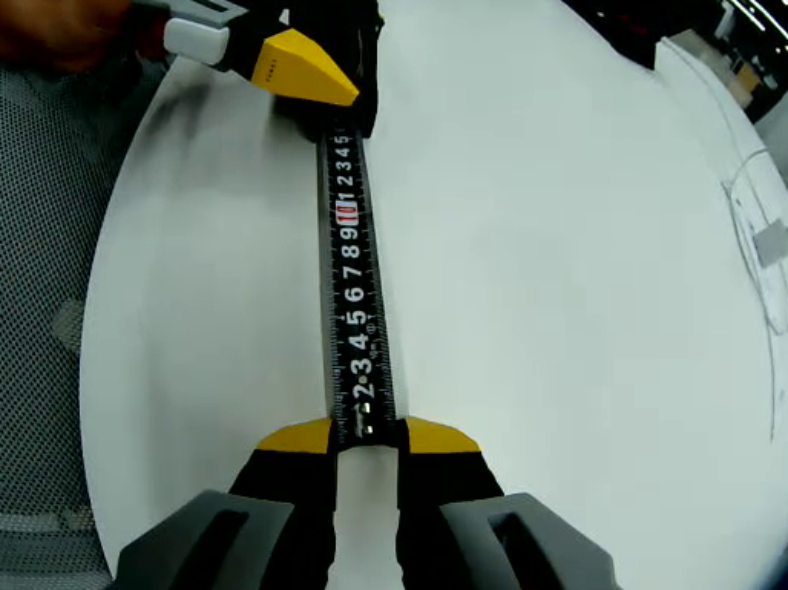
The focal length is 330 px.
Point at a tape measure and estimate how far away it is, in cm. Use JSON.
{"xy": [362, 400], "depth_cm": 10.9}
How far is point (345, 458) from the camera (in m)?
0.120
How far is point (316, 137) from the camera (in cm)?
18.1
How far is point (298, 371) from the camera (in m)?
0.136
